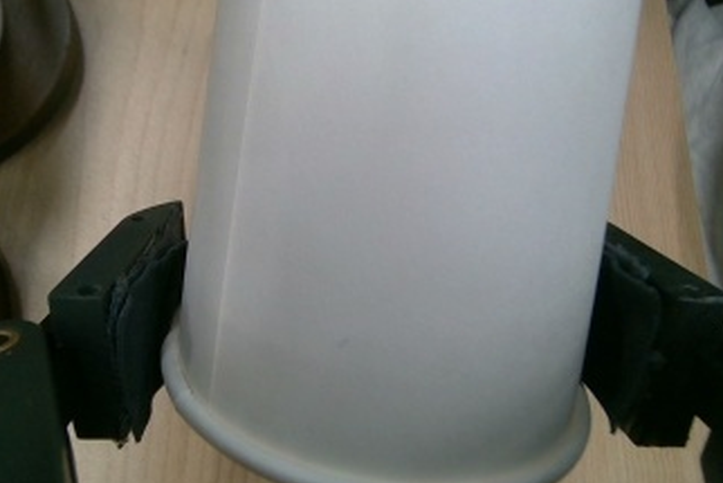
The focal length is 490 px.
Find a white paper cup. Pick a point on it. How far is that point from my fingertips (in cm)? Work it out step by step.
Where the fingertips would meet: at (349, 259), depth ≈ 11.4 cm
White paper cup: at (418, 86), depth ≈ 5.7 cm
Forward = object depth − fingertip depth = 5.7 − 11.4 = -5.7 cm
Right of the fingertips ≈ 0.3 cm
Down from the fingertips ≈ -2.4 cm
Straight-line distance = √(forward² + right² + down²) = √((-5.7)² + 0.3² + (-2.4)²) = 6.2 cm
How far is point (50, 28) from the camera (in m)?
0.170
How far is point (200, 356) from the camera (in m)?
0.071
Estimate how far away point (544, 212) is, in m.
0.060
